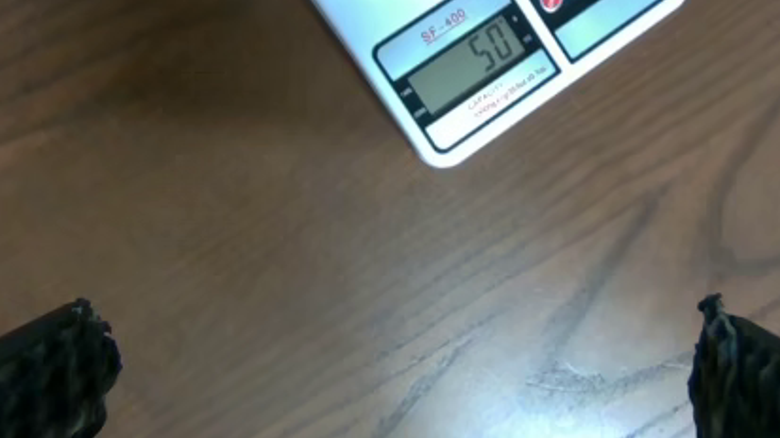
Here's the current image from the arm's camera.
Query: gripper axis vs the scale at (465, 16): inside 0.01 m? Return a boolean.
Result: False
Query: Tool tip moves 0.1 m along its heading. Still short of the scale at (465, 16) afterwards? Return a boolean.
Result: True
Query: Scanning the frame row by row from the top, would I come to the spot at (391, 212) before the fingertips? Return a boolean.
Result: True
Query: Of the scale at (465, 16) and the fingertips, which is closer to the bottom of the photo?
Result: The fingertips
